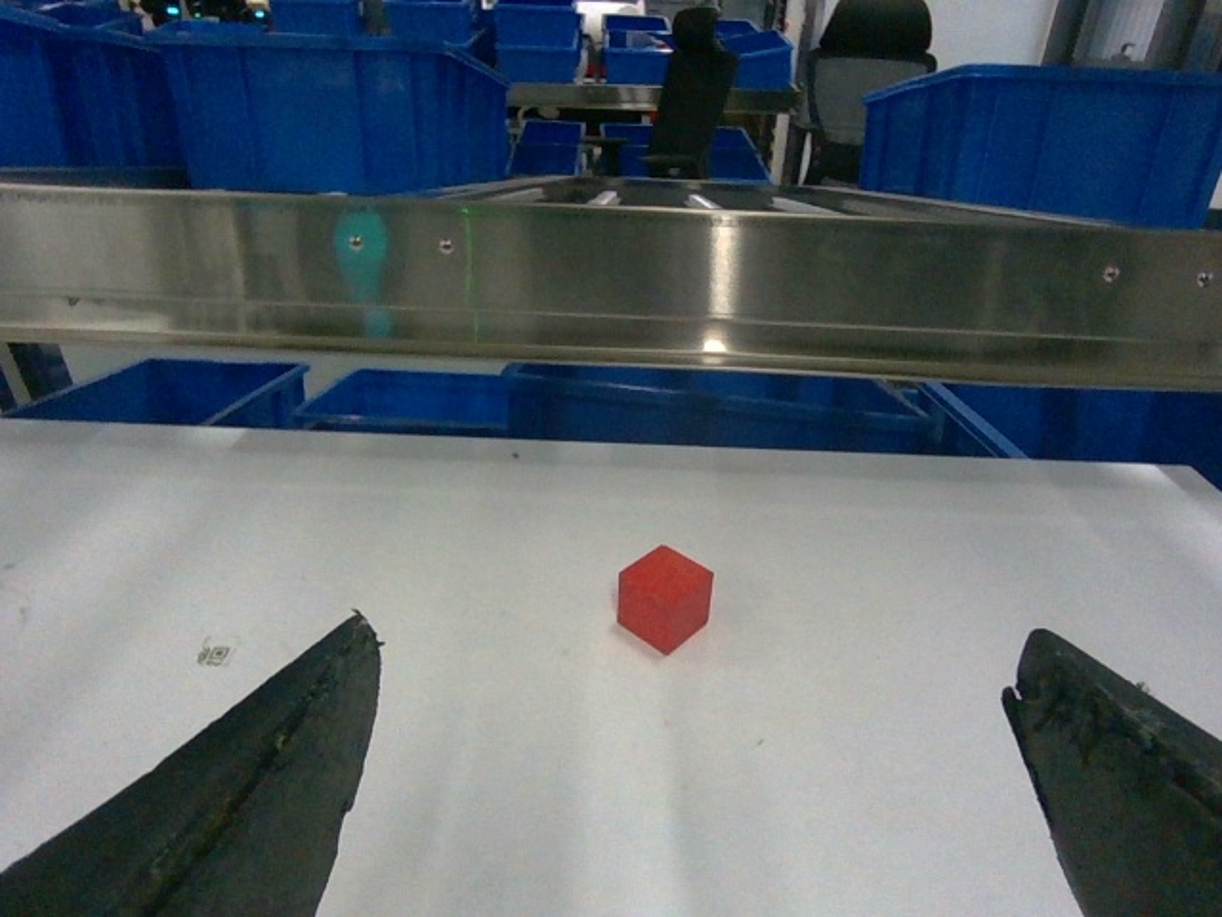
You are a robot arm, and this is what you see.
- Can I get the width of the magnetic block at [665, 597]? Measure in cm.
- 5.2 centimeters
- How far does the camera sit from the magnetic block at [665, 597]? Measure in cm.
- 38.1 centimeters
